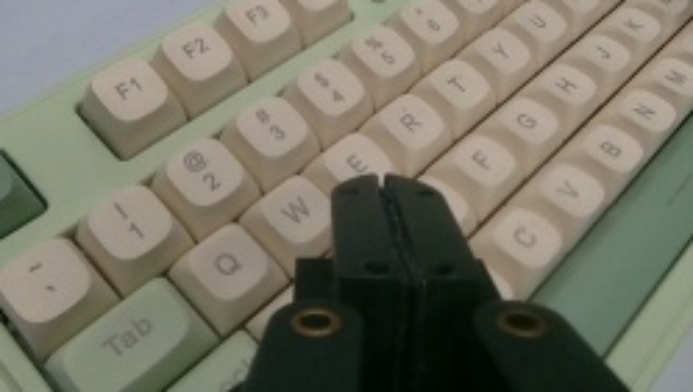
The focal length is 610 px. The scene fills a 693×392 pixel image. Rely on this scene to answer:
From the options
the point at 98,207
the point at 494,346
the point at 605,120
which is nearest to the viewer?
the point at 494,346

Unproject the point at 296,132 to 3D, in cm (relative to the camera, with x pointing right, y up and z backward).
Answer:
(-1.2, 1.5, -13.8)

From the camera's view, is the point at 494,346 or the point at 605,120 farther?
the point at 605,120

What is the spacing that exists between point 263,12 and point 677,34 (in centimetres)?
12.9

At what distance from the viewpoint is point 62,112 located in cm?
13.7

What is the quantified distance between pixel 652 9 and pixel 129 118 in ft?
0.515

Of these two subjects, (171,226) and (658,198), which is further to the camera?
(658,198)

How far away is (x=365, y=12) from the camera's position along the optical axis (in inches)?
6.76

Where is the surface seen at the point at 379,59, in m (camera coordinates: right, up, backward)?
(0.008, 0.034, -0.153)

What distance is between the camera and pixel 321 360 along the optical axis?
6.2 cm

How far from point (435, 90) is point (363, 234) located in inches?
3.23

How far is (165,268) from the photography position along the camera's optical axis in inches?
4.79

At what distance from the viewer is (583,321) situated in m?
0.128

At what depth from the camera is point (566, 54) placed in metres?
0.175

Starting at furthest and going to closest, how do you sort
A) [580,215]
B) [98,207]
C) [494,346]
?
[580,215] > [98,207] > [494,346]

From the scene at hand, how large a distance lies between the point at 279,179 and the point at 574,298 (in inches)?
2.70

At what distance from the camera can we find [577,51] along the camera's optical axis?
0.565 ft

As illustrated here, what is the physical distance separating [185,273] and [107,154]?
37mm

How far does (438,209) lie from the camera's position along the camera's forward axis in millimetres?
87

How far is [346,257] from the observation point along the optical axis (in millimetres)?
77

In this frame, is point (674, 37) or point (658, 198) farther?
point (674, 37)

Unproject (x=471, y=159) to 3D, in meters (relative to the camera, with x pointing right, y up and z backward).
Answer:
(0.029, 0.009, -0.144)

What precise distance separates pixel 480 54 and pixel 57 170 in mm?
110
